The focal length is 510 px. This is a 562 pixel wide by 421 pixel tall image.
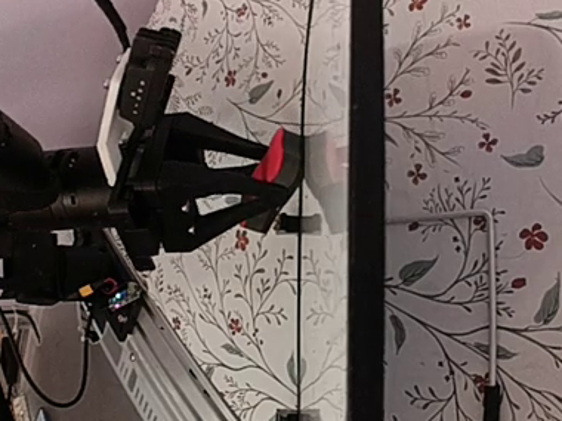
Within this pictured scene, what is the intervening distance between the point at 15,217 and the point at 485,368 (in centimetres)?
32.6

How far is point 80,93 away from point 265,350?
1.655 feet

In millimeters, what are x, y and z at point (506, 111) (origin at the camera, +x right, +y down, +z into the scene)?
(141, -66, 294)

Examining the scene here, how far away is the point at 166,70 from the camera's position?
255 millimetres

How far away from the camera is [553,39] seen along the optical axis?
0.904 feet

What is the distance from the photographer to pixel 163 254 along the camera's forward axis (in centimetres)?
53.6

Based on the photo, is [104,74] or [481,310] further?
[104,74]

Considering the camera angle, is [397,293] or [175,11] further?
[175,11]

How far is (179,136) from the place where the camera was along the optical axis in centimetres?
32.8

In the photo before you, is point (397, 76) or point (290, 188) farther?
point (397, 76)

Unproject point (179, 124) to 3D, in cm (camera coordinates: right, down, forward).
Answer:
(-6.7, -5.6, 32.6)

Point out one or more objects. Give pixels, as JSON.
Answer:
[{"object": "wire stand", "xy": [493, 327]}]

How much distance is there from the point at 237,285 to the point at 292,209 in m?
0.095

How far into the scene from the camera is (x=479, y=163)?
0.993 feet

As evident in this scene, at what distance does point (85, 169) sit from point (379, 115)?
10.87 inches

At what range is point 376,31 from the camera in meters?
0.085

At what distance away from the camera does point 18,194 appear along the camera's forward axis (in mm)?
287

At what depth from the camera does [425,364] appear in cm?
31.2
